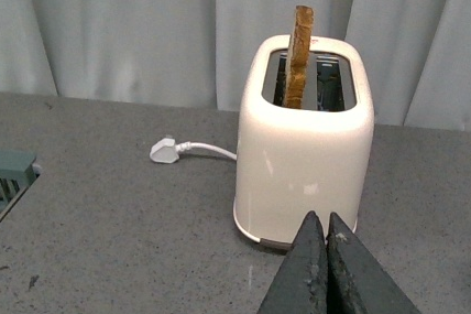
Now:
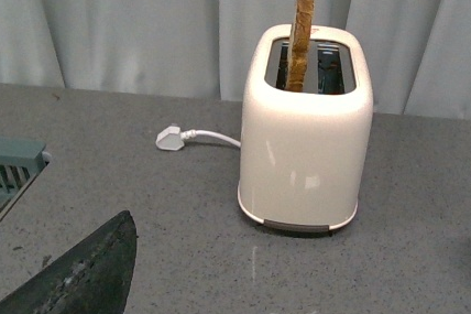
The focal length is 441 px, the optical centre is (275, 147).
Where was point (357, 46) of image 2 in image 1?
[357, 59]
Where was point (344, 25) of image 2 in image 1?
[344, 35]
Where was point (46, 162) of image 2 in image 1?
[37, 175]
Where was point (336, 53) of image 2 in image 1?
[335, 65]
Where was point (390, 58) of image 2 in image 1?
[390, 69]
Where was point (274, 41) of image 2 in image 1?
[272, 53]
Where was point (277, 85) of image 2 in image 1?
[275, 99]
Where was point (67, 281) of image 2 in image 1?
on the gripper
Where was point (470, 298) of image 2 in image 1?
out of view
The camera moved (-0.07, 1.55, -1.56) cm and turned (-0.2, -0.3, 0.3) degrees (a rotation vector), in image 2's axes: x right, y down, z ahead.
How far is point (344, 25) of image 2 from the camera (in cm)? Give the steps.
In image 1: (344, 35)
Lens distortion: small
Without the rotation = (344, 35) rotated by (0.2, 0.3, -0.3) degrees = (346, 33)
Shift in y = 33 - 25 = 8 px, too small to triangulate
Depth ~ 65.9 cm
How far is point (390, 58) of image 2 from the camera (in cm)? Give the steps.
In image 1: (390, 69)
Lens distortion: small
Without the rotation = (390, 69) rotated by (0.2, 0.3, -0.3) degrees = (392, 67)
Shift in y = 67 - 58 = 9 px, too small to triangulate
Depth ~ 67.1 cm
